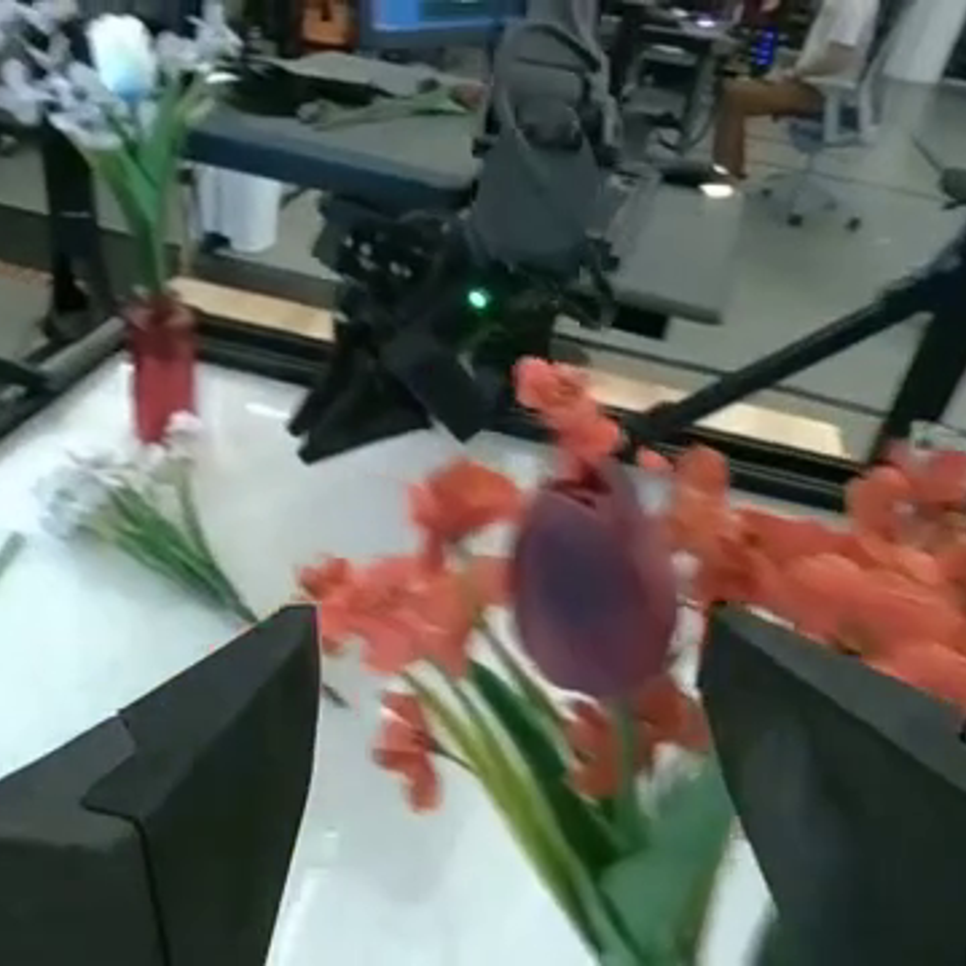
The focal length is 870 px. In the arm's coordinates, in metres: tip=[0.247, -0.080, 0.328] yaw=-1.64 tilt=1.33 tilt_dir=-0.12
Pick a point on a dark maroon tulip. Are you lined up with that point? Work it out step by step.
Dark maroon tulip: at (591, 580)
Spot straight below the gripper: below the picture
Error right in the picture ≈ 0.024 m
Error up in the picture ≈ 0.047 m
Picture right, in the arm's axes = (cos(yaw), sin(yaw)) = (cos(-1.64), sin(-1.64)) = (-0.069, -0.998)
Picture up, in the arm's axes = (-sin(yaw), cos(yaw)) = (0.998, -0.069)
Move = error right × picture right + error up × picture up = 0.024 × (-0.069, -0.998) + 0.047 × (0.998, -0.069) = (0.045, -0.027) m
New position = tip + move = (0.247, -0.080) + (0.045, -0.027) = (0.292, -0.107) m
Distance to move = √(0.045² + (-0.027)²) = 0.052 m
Lined up (within 0.02 m)? 0.052 ≥ 0.02, so no
